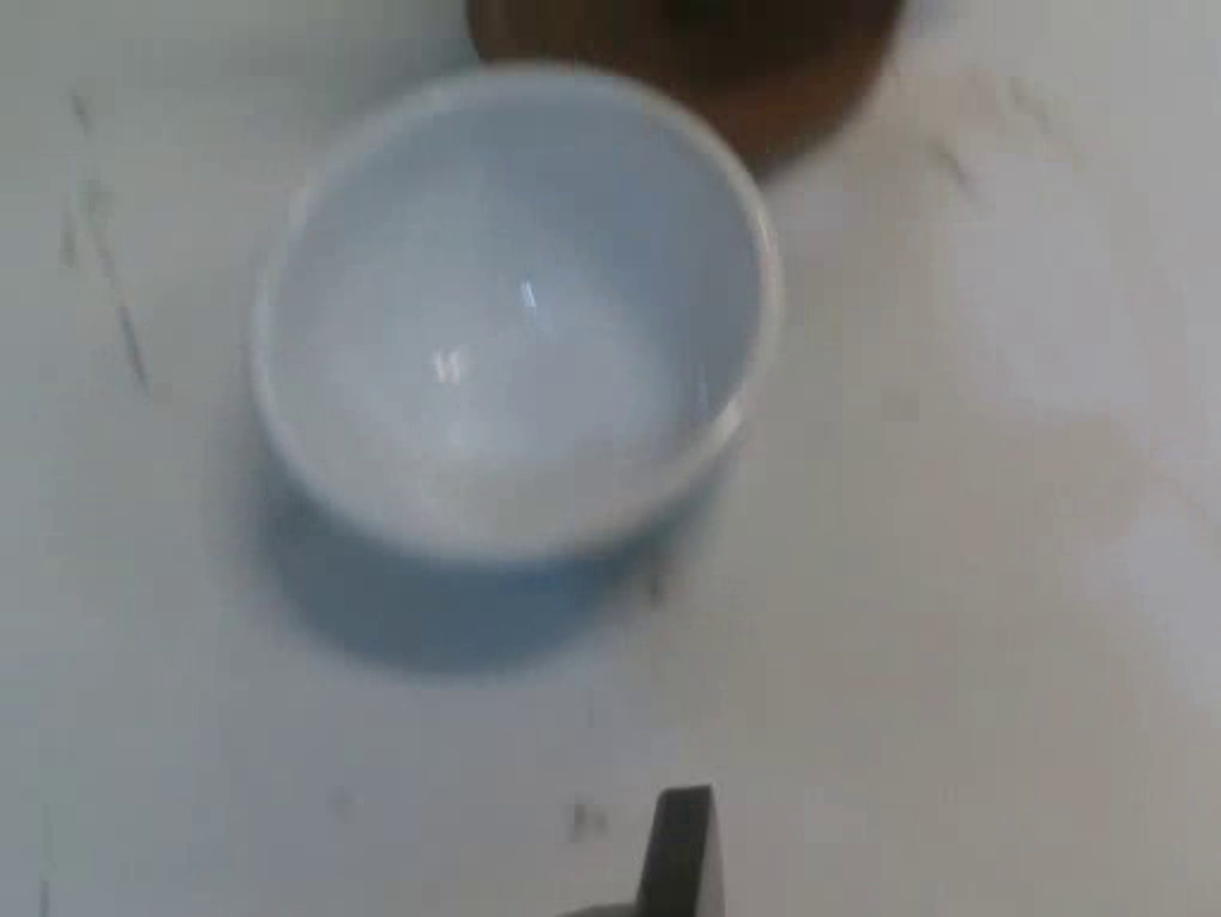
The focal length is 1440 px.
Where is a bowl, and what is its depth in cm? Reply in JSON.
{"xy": [515, 310], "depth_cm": 45.4}
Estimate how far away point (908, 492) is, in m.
0.436
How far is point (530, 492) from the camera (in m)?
0.445
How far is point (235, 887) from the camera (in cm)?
41.3
